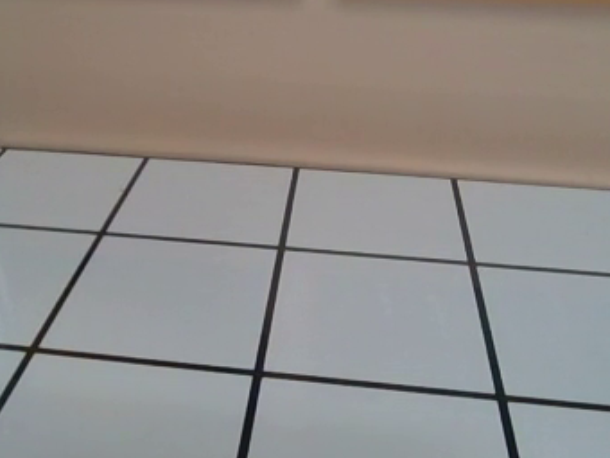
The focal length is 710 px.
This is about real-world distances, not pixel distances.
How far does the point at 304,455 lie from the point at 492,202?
234 millimetres

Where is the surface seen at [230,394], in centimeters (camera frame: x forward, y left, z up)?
(28.2, 3.0, -6.7)

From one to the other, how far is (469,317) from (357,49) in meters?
0.206

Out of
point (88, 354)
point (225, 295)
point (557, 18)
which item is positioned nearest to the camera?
point (88, 354)

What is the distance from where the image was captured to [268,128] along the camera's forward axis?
493mm

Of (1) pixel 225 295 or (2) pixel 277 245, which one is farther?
(2) pixel 277 245

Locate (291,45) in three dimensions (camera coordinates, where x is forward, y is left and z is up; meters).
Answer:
(0.466, 0.009, 0.117)

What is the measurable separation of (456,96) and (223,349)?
25.4cm

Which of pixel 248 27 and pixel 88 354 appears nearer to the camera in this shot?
pixel 88 354

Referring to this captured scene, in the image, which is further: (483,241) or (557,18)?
(557,18)

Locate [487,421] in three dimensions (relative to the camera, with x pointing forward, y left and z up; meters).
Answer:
(0.279, -0.071, -0.075)

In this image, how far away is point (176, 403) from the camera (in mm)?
276

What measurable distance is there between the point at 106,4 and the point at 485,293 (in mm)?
300

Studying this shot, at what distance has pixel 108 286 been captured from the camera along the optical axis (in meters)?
0.342

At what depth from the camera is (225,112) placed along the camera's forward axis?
49.0 centimetres

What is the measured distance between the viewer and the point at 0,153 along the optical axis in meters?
0.471

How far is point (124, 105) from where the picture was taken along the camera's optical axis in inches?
19.39

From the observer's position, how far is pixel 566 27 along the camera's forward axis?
0.451 meters

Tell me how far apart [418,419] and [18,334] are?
177mm

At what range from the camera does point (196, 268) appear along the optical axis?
0.361 m

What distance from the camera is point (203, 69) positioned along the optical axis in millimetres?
477

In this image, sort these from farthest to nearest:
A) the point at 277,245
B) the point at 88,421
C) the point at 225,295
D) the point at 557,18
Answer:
the point at 557,18 → the point at 277,245 → the point at 225,295 → the point at 88,421

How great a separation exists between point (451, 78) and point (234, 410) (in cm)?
28.3
